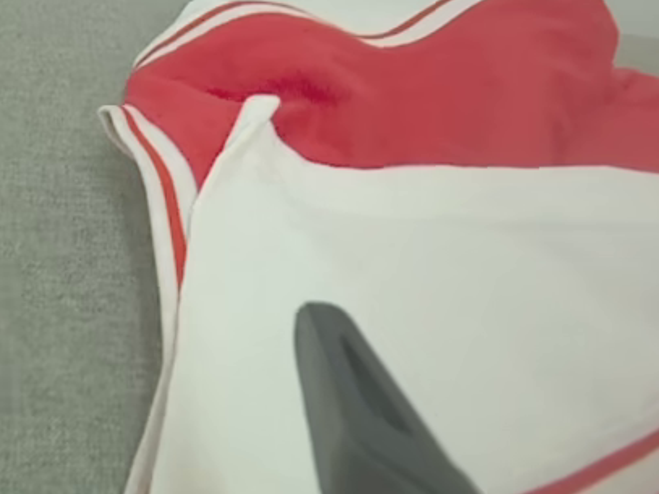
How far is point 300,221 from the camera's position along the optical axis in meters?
0.208

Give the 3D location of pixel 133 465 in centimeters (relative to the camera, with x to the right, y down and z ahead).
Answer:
(-3.9, 4.4, 15.2)

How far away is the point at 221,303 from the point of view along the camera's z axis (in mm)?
178

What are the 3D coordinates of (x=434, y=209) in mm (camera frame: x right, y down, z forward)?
(26, -10, 223)

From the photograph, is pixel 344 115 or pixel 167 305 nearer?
pixel 167 305

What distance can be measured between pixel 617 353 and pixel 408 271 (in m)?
0.051

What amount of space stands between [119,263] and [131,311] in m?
0.017

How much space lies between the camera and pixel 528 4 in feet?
0.992

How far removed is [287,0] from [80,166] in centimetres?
11.5

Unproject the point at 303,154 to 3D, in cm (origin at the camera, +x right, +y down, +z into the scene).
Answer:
(-0.8, -2.6, 22.9)

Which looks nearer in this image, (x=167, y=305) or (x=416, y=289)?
(x=167, y=305)

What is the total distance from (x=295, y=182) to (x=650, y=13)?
0.513 metres

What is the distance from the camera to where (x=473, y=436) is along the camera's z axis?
7.02 inches

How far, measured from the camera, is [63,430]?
5.97 inches

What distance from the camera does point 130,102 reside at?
0.223 meters

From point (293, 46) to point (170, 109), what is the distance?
4.8 centimetres

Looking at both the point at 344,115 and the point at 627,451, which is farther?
the point at 344,115

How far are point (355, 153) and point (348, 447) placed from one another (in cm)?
15.8

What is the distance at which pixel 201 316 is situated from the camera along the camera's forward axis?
0.173 m

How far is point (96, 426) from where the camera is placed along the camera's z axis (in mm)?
155

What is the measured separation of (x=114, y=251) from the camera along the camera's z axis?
0.632 ft
